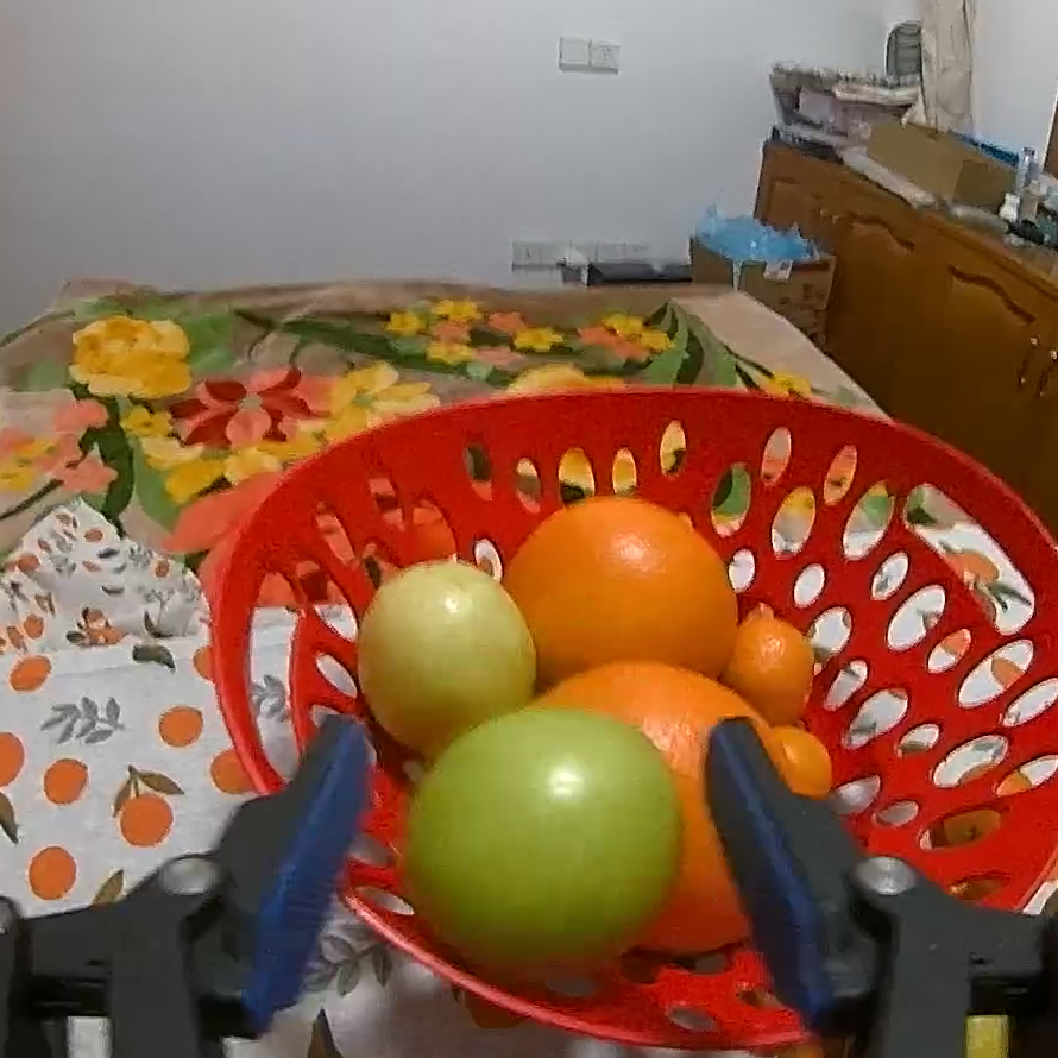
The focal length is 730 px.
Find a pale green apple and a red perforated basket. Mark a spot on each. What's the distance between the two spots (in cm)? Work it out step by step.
Pale green apple: pixel (446, 659), depth ≈ 18.5 cm
Red perforated basket: pixel (999, 516), depth ≈ 21.5 cm
Difference in the image plane ≈ 18.5 cm
Depth difference = 21.5 - 18.5 = 3.0 cm
Distance = √(difference in the image plane² + depth difference²) = √(18.5² + 3.0²) = 18.7 cm
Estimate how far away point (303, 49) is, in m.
1.459
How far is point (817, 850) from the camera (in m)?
0.080
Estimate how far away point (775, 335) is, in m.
1.253
